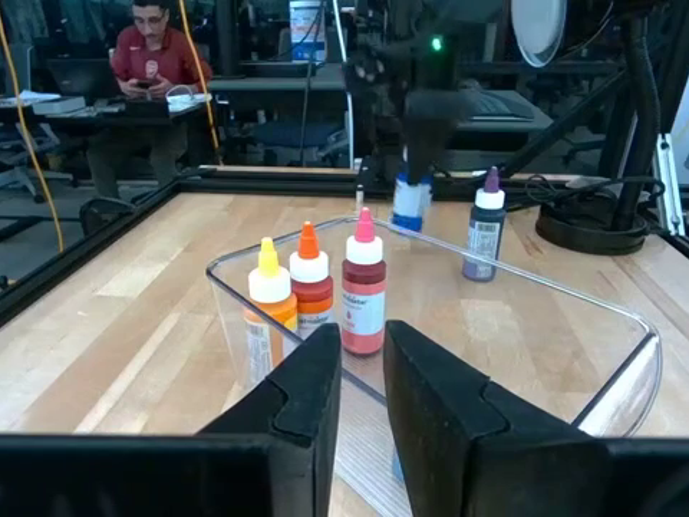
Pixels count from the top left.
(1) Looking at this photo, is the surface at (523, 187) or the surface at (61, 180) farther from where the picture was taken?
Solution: The surface at (61, 180)
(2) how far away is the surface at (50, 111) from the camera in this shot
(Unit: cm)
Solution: About 185.0 centimetres
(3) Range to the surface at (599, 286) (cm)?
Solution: About 49.9 centimetres
